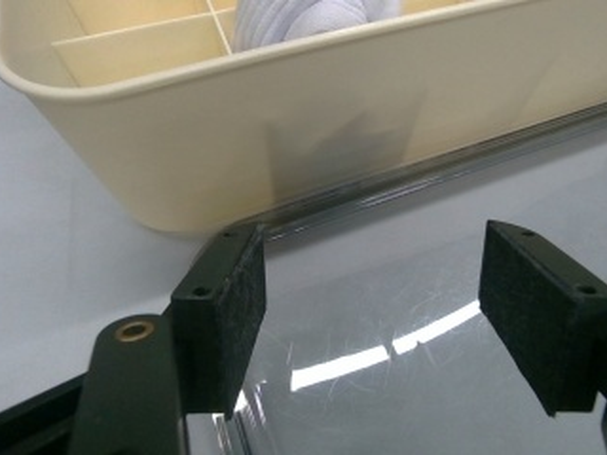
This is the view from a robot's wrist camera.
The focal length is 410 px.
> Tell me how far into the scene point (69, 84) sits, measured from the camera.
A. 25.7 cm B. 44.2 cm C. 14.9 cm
C
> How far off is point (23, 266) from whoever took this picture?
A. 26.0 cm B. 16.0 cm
B
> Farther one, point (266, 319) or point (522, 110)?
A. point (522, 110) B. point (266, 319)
A
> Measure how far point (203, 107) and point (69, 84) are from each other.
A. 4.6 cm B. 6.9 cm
B
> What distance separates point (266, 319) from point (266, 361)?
1.4 cm
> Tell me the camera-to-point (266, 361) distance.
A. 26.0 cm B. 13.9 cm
B
